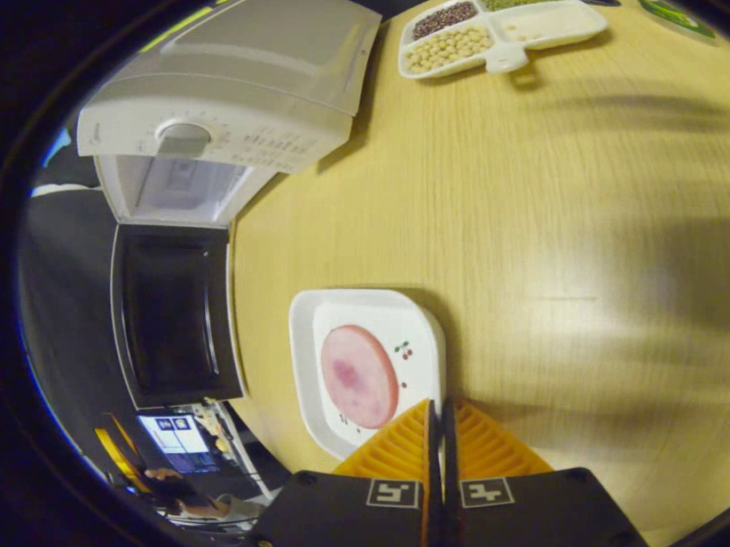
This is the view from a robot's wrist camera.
In this picture, how far from the camera is the surface at (508, 331)? Report lengths in mm. Return JSON. Answer: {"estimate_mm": 115}
please estimate depth for the wooden table at (571, 231)
Report lengths in mm. Return JSON. Answer: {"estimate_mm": 93}
Work out how far the square white plate at (305, 355) is from the camera's viewpoint. Report lengths in mm. Return JSON. Answer: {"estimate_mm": 233}
How far from the camera would you say the surface at (426, 118) is? Report lengths in mm. Return JSON. Answer: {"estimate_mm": 158}
Can you measure the surface at (426, 118) to the square white plate at (305, 355)? Report lengths in mm. Return JSON. Answer: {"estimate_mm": 227}
Please tell me the depth of the surface at (631, 368) as seen from the camera. Report lengths in mm. Return JSON. Answer: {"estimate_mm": 68}
Distance of the surface at (335, 243) from the lens? Report lengths in mm. Return JSON. Answer: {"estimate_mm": 226}
In this photo, does the surface at (195, 244) lie less than 1000mm from the point the shot was taken from? Return JSON. Answer: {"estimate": true}
